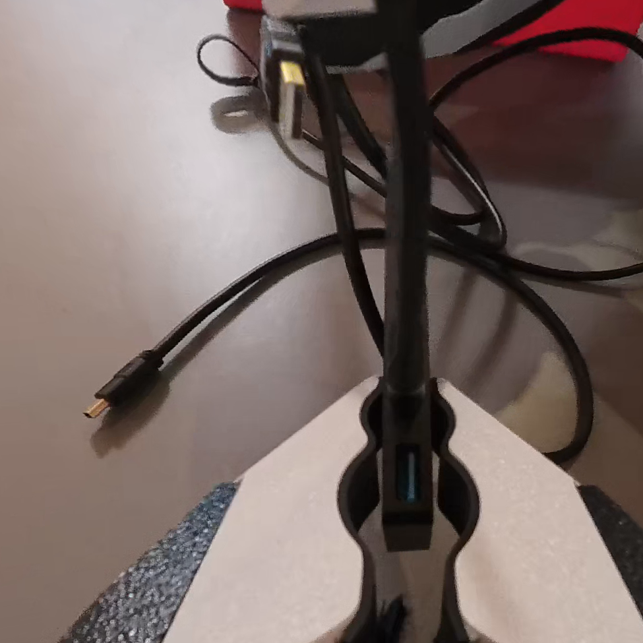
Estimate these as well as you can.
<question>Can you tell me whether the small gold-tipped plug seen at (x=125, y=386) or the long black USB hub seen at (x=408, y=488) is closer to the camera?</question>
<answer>The long black USB hub.</answer>
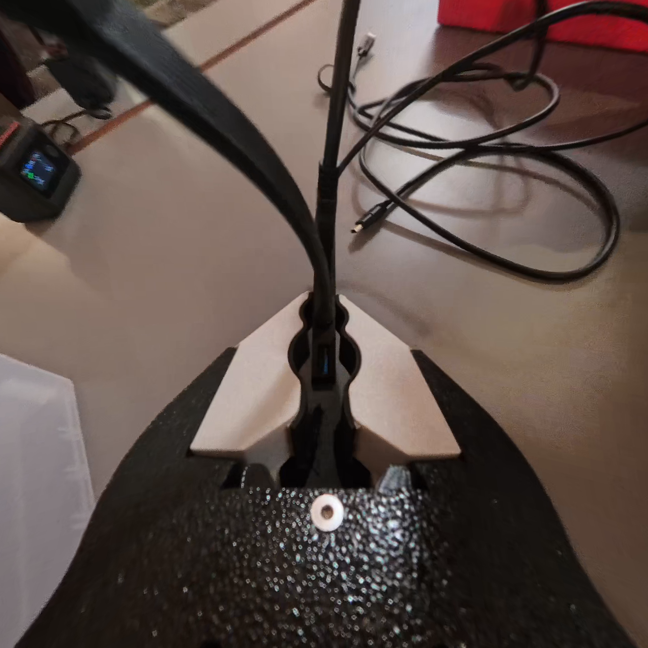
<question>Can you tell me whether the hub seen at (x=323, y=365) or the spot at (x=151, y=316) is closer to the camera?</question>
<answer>The hub seen at (x=323, y=365).</answer>
